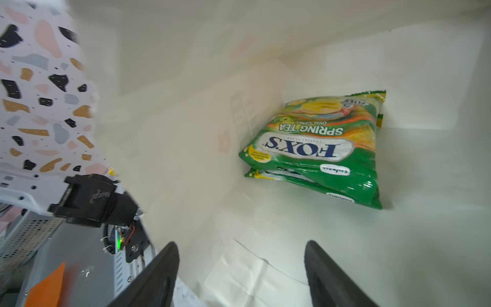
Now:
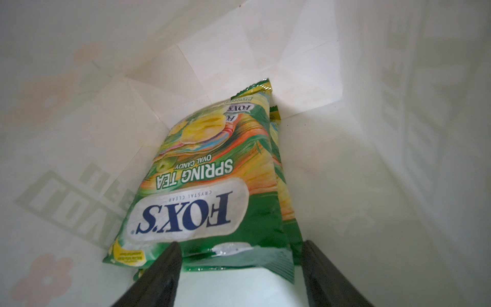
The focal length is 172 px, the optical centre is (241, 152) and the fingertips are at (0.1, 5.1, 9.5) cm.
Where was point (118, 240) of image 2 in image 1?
[252, 145]
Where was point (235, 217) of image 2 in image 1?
[340, 155]
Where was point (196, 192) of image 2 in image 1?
[309, 139]
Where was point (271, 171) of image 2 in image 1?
[374, 142]
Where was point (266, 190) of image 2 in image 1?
[368, 149]
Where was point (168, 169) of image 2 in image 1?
[289, 121]
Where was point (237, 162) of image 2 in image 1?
[347, 130]
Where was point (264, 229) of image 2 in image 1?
[359, 167]
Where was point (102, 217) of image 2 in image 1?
[245, 130]
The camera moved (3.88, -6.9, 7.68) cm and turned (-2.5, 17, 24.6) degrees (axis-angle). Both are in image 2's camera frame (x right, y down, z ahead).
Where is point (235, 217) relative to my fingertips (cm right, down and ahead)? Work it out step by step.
Same point in image 1: (340, 155)
Lens distortion: small
With the camera's turn undone = (340, 155) rotated by (2.5, -17, -24.6) degrees = (274, 121)
Disparity in y = 121 - 217 = -96 px
Pixels from centre = 121 - 152 = -31 px
Depth = (focal length * move down - pixels from centre * move ahead) / disparity = (172 * (-6.9) - (-31) * 7.68) / (-96) = (-1186.8 - (-238.08)) / (-96) = -948.72 / (-96) = 9.9 cm
Right of the camera ~ -0.4 cm
Down from the camera ~ 3.5 cm
From the fingertips = (right, down, depth) - fingertips = (-0.4, 3.5, 9.9) - (0.1, 5.1, 9.5) = (-0.5, -1.6, 0.4) cm
Would the fingertips close on that exact spot? maybe
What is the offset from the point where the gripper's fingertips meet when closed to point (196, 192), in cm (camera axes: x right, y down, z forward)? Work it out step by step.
Same point in image 1: (309, 139)
Lens distortion: small
With the camera's turn undone = (309, 139) rotated by (2.5, -17, -24.6) degrees = (244, 117)
Disparity in y = 117 - 192 = -75 px
Pixels from centre = 117 - 152 = -35 px
Depth = (focal length * move down - pixels from centre * move ahead) / disparity = (172 * (-6.9) - (-35) * 7.68) / (-75) = (-1186.8 - (-268.8)) / (-75) = -918 / (-75) = 12.2 cm
Right of the camera ~ -3.2 cm
Down from the camera ~ 2.6 cm
From the fingertips = (right, down, depth) - fingertips = (-3.2, 2.6, 12.2) - (0.1, 5.1, 9.5) = (-3.3, -2.5, 2.7) cm
Would the fingertips close on that exact spot? no
